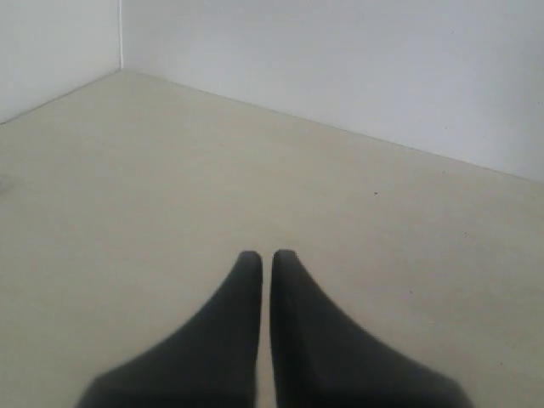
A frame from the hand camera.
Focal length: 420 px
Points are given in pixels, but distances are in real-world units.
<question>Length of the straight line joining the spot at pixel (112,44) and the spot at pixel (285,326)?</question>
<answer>~0.699 m</answer>
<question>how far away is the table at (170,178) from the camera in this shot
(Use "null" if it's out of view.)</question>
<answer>~0.477 m</answer>
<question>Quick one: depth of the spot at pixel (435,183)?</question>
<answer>~0.578 m</answer>
